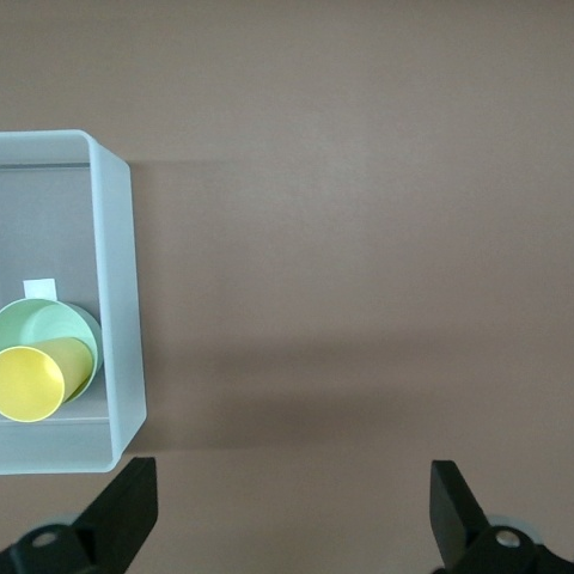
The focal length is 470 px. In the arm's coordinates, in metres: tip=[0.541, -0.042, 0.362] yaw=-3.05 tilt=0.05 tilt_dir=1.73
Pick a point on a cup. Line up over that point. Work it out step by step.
Cup: pixel (24, 383)
Going straight down, the gripper lands at: (315, 303)
Offset right in the image ~ -0.287 m
Offset up in the image ~ -0.061 m
Image right, in the arm's axes = (cos(yaw), sin(yaw)) = (cos(-3.05), sin(-3.05)) = (-0.996, -0.091)
Image up, in the arm's axes = (-sin(yaw), cos(yaw)) = (0.091, -0.996)
Move = offset right * image right + offset up * image up = -0.287 * (-0.996, -0.091) + (-0.061) * (0.091, -0.996) = (0.280, 0.087) m
New position = tip + move = (0.541, -0.042) + (0.280, 0.087) = (0.821, 0.045) m
Length of the move = sqrt(0.280**2 + 0.087**2) = 0.293 m
Lined up to begin with (within 0.02 m)? 0.293 >= 0.02, so no
